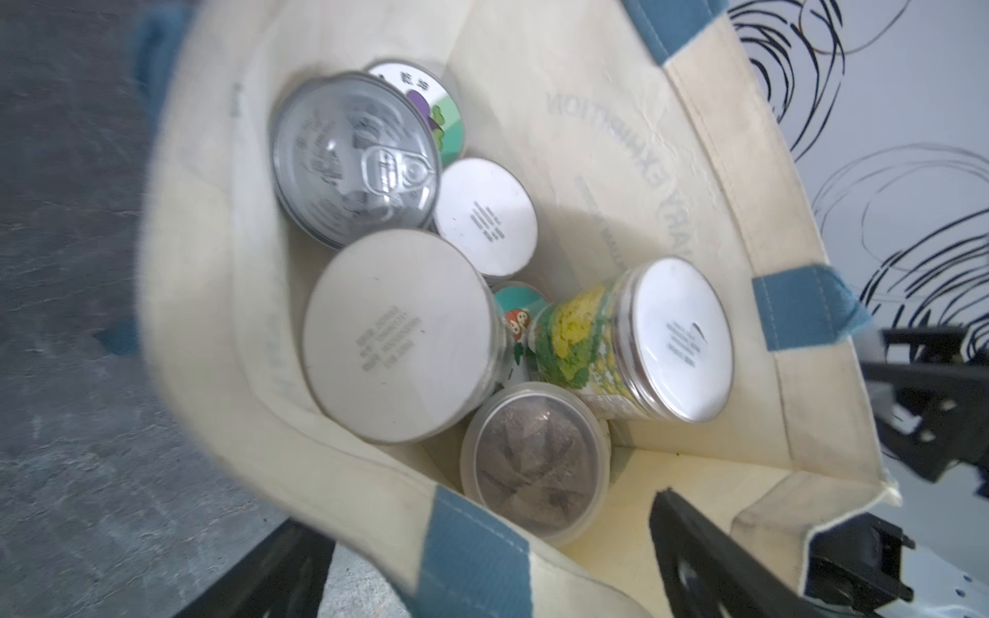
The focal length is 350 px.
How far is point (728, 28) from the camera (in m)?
0.158
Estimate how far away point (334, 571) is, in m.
0.245
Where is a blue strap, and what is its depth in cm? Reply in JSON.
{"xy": [812, 312], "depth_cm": 16.8}
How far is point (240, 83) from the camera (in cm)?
9.3
